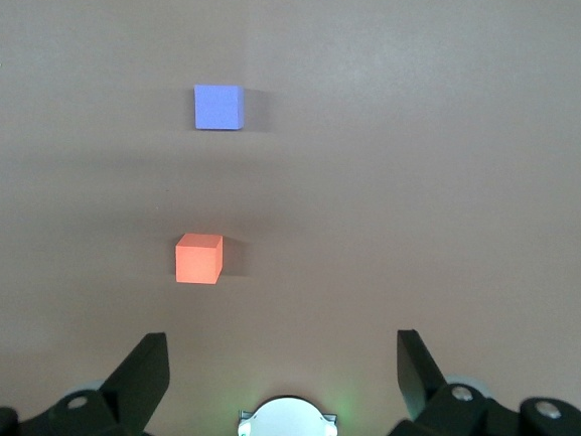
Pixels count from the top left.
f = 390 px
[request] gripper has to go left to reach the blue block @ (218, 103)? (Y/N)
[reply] Y
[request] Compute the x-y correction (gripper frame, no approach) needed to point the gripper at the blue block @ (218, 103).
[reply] Go 11.3cm left and 14.4cm up.
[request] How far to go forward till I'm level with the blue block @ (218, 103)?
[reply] Estimated 40.3cm.
